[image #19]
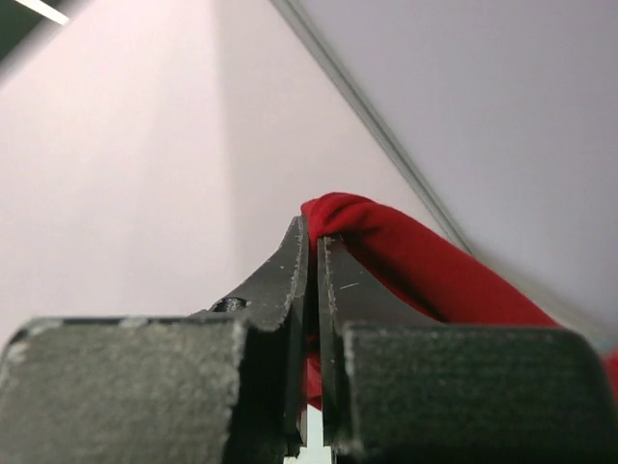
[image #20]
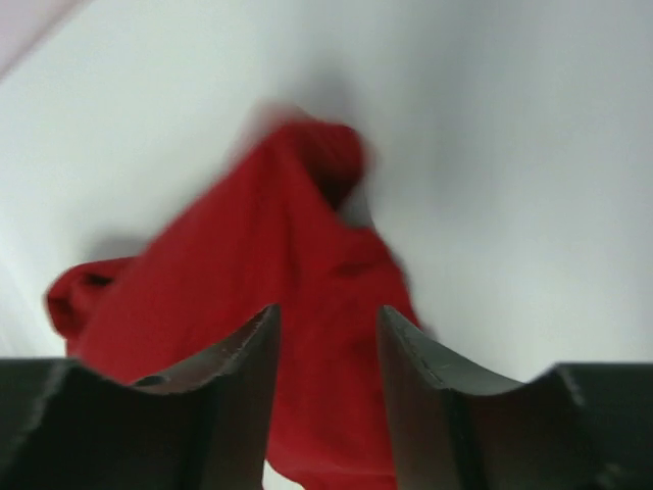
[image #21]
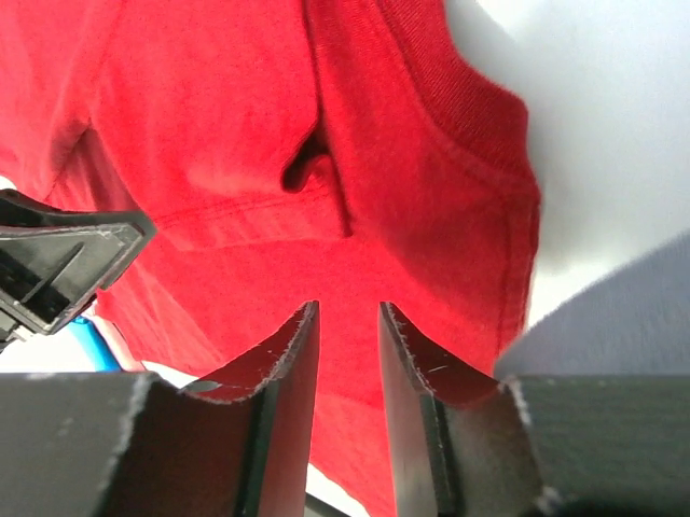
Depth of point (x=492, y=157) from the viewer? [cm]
13.4 cm
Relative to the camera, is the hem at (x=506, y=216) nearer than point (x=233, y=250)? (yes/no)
Yes
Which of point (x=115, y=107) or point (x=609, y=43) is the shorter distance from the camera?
Point (x=609, y=43)
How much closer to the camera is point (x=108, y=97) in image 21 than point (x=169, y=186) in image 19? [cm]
47.2 cm
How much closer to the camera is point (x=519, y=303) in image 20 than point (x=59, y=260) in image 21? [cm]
6.2 cm
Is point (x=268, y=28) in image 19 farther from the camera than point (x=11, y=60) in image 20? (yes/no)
Yes
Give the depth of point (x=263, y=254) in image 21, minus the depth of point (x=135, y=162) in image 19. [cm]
-46.3 cm
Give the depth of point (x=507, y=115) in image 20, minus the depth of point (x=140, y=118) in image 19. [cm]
-50.8 cm
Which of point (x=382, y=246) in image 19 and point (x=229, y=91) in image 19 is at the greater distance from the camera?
Point (x=229, y=91) in image 19
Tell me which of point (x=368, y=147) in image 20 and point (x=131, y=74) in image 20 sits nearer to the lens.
Point (x=368, y=147) in image 20
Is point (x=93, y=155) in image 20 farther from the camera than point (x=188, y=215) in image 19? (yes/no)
No
